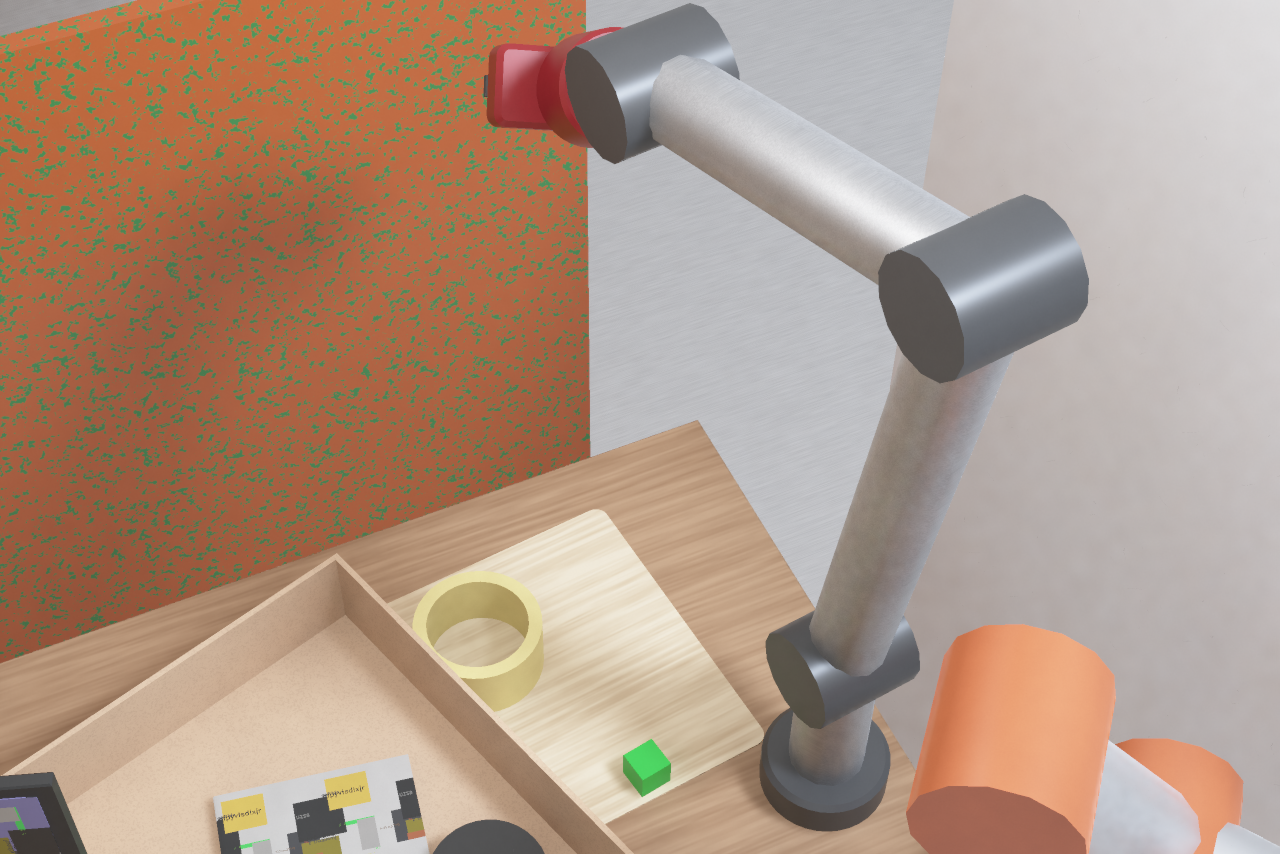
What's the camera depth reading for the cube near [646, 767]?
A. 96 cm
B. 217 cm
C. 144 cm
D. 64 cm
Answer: C
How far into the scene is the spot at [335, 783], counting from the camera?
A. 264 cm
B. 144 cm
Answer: B
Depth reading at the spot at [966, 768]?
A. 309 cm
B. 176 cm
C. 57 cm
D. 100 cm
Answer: D
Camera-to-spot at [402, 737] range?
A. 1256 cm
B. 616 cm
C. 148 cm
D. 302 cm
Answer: C
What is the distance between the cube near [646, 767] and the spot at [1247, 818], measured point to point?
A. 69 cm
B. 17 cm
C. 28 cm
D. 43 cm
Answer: D
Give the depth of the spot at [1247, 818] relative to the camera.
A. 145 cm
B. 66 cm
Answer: A
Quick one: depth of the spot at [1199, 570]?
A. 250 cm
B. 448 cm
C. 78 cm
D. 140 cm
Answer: D
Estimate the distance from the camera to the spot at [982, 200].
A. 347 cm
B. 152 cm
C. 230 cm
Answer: B
